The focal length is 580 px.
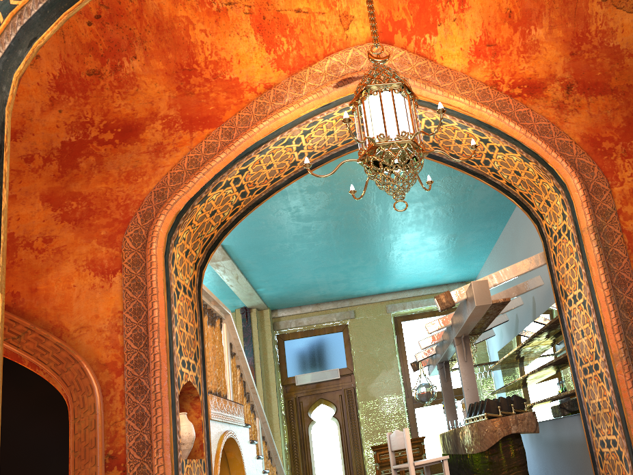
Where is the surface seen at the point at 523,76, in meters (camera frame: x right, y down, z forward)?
(1.95, -1.57, 5.46)

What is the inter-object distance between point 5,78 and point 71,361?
240 cm

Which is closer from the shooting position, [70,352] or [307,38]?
[70,352]

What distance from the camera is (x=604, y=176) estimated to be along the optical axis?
5.00 meters

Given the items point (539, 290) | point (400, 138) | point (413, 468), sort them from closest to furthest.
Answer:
point (400, 138), point (413, 468), point (539, 290)

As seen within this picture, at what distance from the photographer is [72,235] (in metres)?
5.30

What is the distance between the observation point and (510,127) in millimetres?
5224

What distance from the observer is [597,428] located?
16.2 ft

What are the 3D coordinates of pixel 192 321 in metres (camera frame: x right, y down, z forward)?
(-1.10, 0.78, 5.72)

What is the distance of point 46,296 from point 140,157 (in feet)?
4.40

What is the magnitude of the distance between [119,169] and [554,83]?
13.0ft

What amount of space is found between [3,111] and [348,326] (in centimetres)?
1008

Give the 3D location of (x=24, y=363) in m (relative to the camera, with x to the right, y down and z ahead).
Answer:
(-2.14, 0.97, 4.96)

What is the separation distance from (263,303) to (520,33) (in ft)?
26.3

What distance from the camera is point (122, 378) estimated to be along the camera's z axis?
484 centimetres

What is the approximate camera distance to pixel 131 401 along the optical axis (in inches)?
187

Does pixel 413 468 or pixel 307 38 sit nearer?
pixel 307 38

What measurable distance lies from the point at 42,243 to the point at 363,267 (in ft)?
20.8

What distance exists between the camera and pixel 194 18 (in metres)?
5.51

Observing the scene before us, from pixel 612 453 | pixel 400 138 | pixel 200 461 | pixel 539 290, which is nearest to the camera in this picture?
pixel 400 138

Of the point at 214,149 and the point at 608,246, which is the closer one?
the point at 608,246

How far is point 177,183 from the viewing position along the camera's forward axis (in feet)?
17.6

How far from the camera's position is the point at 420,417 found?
1188 cm
